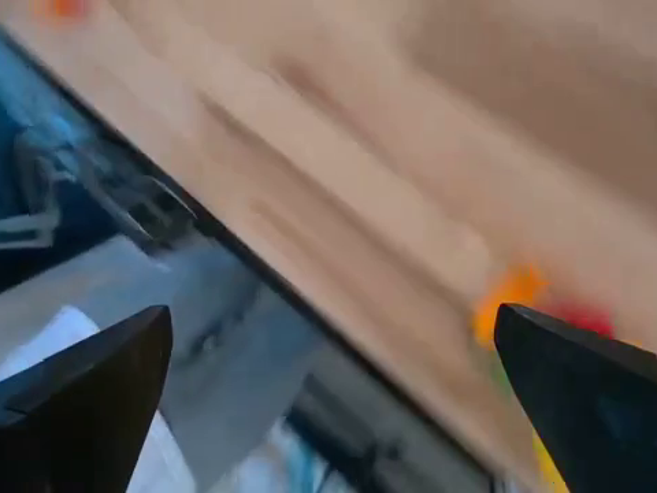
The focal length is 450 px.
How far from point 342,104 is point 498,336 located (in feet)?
0.528

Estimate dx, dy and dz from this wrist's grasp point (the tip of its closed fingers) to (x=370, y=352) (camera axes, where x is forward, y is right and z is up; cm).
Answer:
(20.6, 2.5, -5.6)

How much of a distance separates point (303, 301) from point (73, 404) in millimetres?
268

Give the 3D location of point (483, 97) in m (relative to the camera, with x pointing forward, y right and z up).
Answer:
(0.194, 0.066, 0.064)

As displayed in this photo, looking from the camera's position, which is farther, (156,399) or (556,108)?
(556,108)

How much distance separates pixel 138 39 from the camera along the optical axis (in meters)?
0.302

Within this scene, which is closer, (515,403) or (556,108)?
(556,108)

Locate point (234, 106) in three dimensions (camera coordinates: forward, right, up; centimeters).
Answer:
(27.9, -6.0, 8.9)

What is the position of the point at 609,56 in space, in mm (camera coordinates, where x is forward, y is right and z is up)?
(164, 100, 68)

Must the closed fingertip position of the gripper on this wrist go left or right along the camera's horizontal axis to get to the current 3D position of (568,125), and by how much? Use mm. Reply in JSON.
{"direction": "right", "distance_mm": 91}

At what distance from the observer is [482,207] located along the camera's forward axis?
0.218 meters

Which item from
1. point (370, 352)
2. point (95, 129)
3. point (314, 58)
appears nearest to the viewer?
point (314, 58)

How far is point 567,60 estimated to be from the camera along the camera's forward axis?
172 mm

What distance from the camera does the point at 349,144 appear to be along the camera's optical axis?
0.244 meters

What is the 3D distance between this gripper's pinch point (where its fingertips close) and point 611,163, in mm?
138

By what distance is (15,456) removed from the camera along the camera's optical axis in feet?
0.175

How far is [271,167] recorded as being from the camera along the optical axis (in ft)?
0.938

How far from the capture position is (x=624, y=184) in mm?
180

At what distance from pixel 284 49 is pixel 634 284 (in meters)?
0.201

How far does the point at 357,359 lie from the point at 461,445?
0.089m

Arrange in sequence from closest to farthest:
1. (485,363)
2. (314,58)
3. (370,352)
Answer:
(314,58) → (485,363) → (370,352)

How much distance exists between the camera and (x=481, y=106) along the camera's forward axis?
0.197m

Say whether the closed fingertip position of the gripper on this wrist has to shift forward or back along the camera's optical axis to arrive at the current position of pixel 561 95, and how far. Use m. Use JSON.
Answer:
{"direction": "forward", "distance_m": 0.069}

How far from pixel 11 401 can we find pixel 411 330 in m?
0.246

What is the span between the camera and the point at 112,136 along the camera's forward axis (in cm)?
38.1

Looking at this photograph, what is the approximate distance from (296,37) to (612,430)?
0.219 m

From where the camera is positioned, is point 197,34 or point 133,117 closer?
point 197,34
